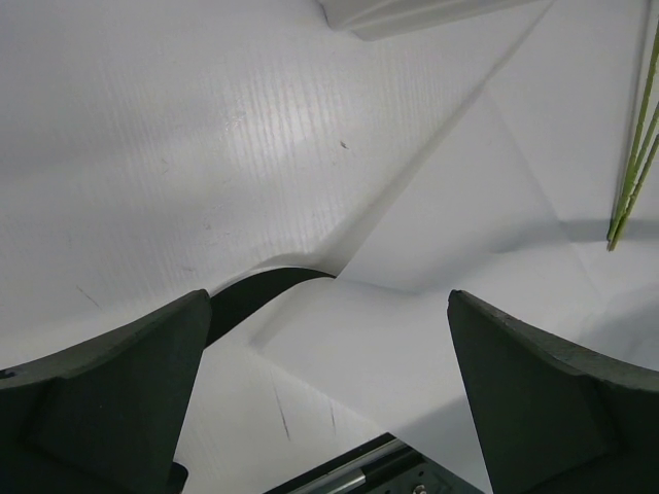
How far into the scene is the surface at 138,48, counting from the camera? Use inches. 8.0 inches
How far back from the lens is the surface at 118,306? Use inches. 9.4 inches
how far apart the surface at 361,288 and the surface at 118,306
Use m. 0.165 metres
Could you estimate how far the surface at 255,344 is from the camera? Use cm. 28.6 centimetres
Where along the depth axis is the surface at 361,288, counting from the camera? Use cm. 30.9 centimetres
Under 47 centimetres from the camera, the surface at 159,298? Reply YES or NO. YES
